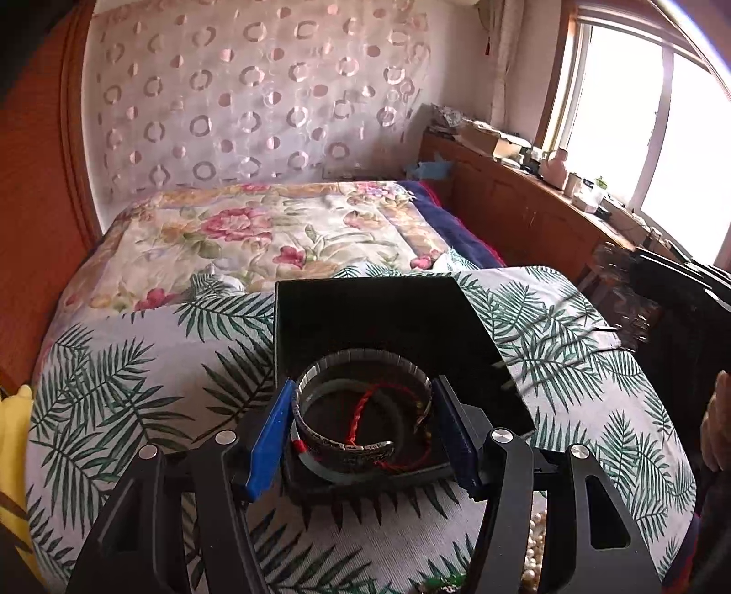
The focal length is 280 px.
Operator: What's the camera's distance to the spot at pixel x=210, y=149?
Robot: 5 ft
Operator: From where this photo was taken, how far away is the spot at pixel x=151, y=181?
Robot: 4 ft
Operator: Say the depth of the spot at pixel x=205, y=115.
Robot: 4 ft
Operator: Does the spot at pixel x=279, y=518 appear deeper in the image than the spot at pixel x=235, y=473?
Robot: yes
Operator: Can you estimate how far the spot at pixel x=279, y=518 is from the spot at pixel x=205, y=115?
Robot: 6 ft
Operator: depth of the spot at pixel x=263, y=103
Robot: 4 ft
